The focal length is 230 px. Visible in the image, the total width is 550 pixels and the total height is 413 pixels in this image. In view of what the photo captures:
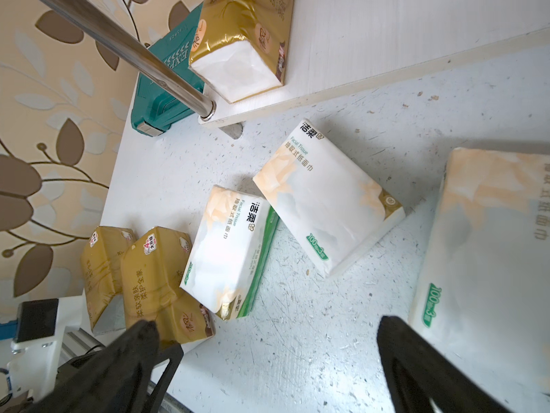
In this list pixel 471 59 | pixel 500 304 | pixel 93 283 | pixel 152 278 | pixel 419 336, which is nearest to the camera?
pixel 419 336

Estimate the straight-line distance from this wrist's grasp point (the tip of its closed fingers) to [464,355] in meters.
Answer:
0.147

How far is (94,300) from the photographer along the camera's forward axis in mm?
360

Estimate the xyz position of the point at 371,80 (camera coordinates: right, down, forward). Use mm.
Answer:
(88, -108, 216)

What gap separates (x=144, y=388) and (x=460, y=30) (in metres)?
0.297

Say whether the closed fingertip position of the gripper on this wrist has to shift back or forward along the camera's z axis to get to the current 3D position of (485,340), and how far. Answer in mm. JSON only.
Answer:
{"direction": "forward", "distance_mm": 59}

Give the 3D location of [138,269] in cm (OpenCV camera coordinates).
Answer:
(-19.6, 8.3, 31.9)

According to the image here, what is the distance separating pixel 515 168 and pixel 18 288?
839mm

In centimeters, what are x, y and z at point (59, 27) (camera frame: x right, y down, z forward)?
(-56.5, -43.7, 56.3)

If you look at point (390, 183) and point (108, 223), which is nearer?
point (390, 183)

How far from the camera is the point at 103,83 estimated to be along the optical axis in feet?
2.149

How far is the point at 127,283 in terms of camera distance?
324mm

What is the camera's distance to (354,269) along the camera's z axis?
25.2cm

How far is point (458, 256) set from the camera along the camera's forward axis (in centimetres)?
17.0

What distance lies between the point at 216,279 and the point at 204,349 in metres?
0.124

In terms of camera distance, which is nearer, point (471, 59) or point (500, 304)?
point (500, 304)

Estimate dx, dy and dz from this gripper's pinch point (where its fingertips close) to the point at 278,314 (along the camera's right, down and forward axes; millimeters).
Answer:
(9, 72, 186)

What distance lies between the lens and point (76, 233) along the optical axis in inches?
23.23

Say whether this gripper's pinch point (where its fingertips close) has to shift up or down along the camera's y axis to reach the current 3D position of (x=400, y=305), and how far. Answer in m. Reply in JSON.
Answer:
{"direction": "down", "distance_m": 0.038}

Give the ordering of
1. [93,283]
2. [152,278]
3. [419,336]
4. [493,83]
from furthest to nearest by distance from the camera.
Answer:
[93,283] → [152,278] → [493,83] → [419,336]

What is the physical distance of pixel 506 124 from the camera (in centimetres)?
21.8

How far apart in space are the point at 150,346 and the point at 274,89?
0.259 metres

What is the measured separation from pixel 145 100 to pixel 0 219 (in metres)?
0.407

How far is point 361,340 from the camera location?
23.5cm

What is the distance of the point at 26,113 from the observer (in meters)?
0.509

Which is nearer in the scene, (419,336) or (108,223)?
(419,336)

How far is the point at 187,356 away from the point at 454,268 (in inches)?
13.53
